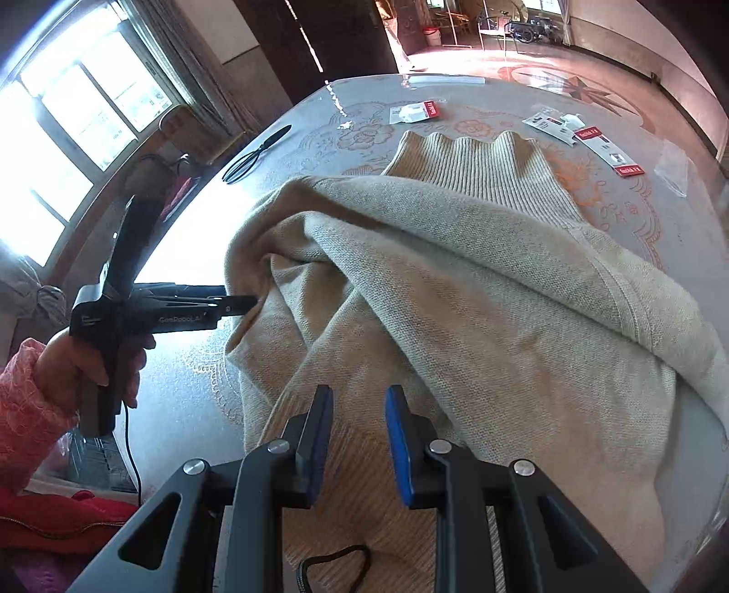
In camera coordinates, the surface at [198, 232] has a depth of 32.4 centimeters.
In camera coordinates, the surface at [335, 347] has a depth of 16.0 centimeters.
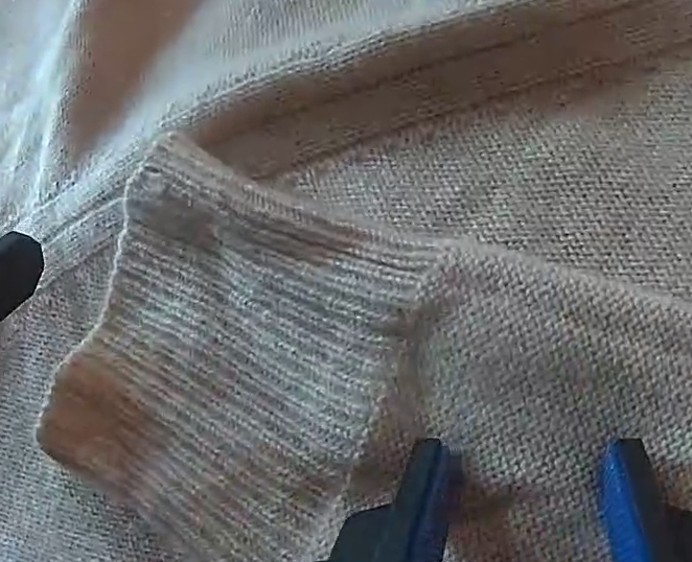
In camera coordinates, the surface at [115, 168] has a depth of 17.6 centimeters.
In camera coordinates, the ribbed cuff at pixel [247, 330] has a depth of 14.3 centimeters.
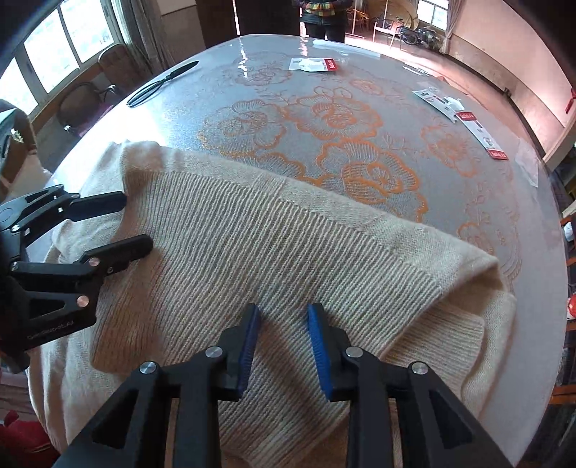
In camera coordinates, the folded cuff at pixel [443, 342] has a depth of 11.4 centimeters.
In camera coordinates, the surface at [240, 418] has a depth of 10.0 centimeters.
